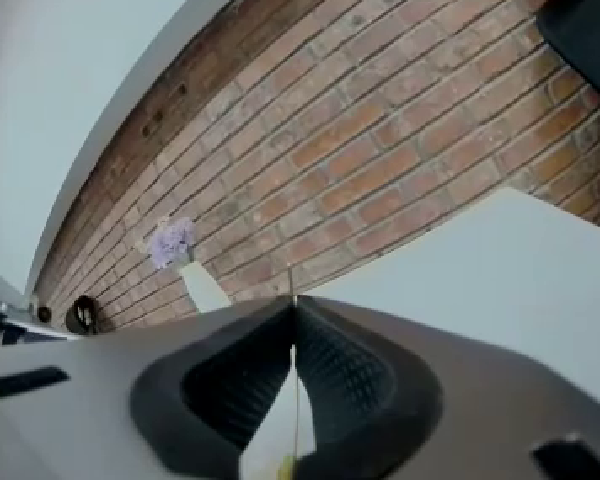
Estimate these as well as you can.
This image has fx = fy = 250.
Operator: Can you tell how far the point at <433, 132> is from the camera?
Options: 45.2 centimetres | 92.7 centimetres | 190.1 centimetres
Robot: 45.2 centimetres
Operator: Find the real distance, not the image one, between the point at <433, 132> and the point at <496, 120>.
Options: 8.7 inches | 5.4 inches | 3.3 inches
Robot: 5.4 inches
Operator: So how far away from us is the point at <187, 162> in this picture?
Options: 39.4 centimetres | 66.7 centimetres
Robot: 66.7 centimetres
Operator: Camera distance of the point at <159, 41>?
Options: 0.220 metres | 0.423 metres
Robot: 0.423 metres
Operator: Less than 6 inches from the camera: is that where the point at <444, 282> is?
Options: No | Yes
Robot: No
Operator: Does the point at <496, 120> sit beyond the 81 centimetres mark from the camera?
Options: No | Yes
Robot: No
